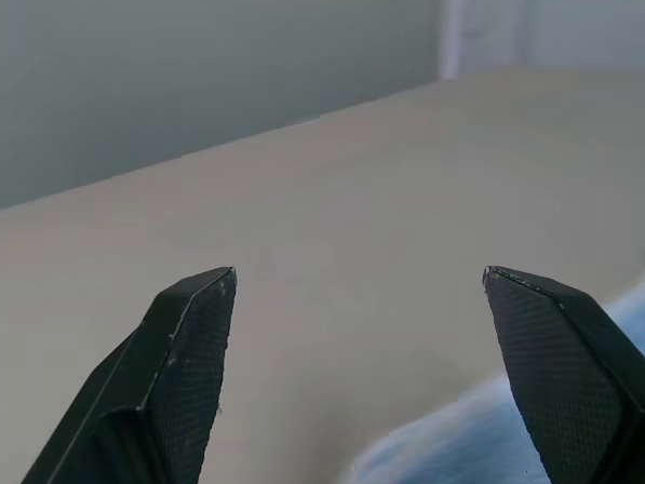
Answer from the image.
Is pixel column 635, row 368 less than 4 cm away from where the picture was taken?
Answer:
No
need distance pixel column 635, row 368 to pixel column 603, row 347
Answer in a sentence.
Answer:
The distance separating pixel column 635, row 368 and pixel column 603, row 347 is roughly 0.5 cm.
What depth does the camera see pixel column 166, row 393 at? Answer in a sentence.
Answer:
The photo places pixel column 166, row 393 at a depth of 6.2 cm.
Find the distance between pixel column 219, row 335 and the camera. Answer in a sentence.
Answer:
Pixel column 219, row 335 appears at a camera distance of 8.9 cm.
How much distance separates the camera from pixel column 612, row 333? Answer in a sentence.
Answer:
Pixel column 612, row 333 appears at a camera distance of 6.8 cm.
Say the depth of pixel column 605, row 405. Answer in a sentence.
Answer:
The estimated depth of pixel column 605, row 405 from the camera is 6.1 cm.
